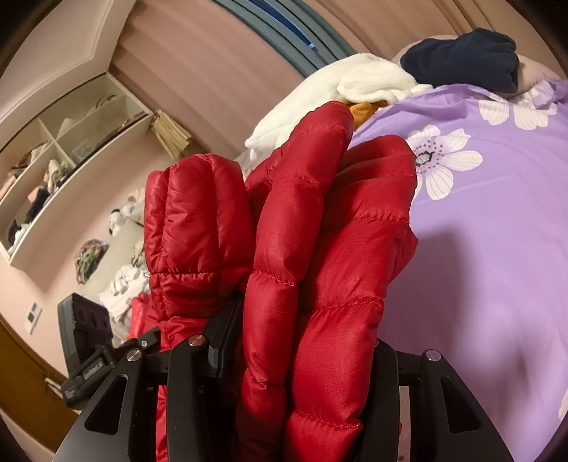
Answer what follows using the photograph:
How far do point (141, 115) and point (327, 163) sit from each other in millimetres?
1986

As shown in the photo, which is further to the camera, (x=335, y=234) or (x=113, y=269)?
(x=113, y=269)

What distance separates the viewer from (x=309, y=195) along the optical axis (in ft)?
0.241

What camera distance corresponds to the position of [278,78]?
40.97 inches

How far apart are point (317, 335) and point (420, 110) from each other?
1.339 feet

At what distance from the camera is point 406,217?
0.233 feet

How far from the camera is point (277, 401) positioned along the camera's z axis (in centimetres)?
6.1

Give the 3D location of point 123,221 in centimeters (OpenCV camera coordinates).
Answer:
(-109.8, -8.8, 125.7)

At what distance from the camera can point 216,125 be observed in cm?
142.2

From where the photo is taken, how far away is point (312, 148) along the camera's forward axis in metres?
0.079

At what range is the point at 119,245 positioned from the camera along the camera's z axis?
1127mm

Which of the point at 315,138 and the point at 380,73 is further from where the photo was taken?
the point at 380,73

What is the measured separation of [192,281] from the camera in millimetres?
97

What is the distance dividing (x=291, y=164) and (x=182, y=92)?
66.83 inches

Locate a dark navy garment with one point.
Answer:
[462,60]

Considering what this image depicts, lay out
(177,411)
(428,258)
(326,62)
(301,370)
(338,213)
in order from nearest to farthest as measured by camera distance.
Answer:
1. (177,411)
2. (301,370)
3. (338,213)
4. (428,258)
5. (326,62)

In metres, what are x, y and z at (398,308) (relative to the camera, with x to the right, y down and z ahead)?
(0.106, 0.069, 0.177)

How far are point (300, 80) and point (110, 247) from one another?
4.874ft
